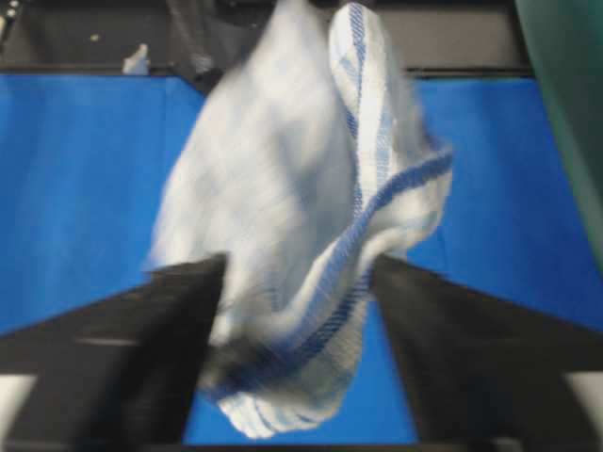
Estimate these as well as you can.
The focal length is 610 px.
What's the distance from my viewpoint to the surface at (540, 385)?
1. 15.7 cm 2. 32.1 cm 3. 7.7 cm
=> 3
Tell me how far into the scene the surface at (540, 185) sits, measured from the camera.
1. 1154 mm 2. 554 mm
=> 2
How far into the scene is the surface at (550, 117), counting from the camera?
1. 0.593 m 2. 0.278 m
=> 1
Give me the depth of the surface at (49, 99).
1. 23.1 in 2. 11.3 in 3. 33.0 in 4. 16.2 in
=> 1
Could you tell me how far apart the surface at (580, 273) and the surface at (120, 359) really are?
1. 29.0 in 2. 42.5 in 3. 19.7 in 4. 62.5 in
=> 3
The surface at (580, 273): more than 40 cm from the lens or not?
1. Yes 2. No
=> 1
